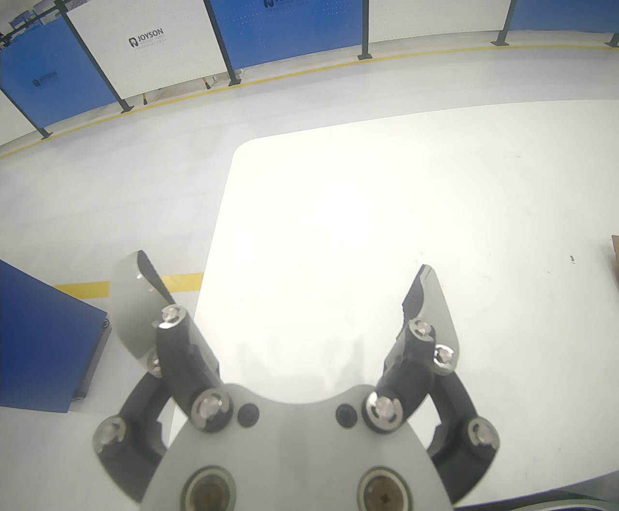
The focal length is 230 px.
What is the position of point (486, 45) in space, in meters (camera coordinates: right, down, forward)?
(1.911, -2.158, 2.137)

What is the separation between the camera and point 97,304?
4.068 ft

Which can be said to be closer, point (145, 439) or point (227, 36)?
point (145, 439)

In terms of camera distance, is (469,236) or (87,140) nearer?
(469,236)

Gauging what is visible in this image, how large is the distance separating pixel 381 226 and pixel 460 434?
0.295m

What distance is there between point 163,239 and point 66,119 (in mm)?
3928

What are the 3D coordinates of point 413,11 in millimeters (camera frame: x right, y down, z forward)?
(1098, -2370, 2046)

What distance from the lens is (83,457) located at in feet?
2.561

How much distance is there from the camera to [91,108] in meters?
3.108

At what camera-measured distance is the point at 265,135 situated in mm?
1855

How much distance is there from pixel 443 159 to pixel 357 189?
6.52 inches

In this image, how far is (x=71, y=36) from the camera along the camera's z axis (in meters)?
2.270

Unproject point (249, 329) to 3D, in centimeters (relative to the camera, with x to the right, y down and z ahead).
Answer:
(-6.2, 8.9, 27.9)

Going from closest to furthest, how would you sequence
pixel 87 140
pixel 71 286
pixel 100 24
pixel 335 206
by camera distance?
1. pixel 335 206
2. pixel 71 286
3. pixel 100 24
4. pixel 87 140

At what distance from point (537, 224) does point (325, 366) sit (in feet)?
1.116

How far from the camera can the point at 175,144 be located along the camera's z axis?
210.2cm

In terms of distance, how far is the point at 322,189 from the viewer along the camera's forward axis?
400 millimetres

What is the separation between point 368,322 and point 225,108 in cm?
274.2

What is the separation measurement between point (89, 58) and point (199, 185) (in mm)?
2784

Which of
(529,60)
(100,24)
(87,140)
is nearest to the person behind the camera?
(529,60)

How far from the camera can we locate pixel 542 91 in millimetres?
1592

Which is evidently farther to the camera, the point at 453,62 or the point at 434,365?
the point at 453,62

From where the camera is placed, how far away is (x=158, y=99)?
2990mm
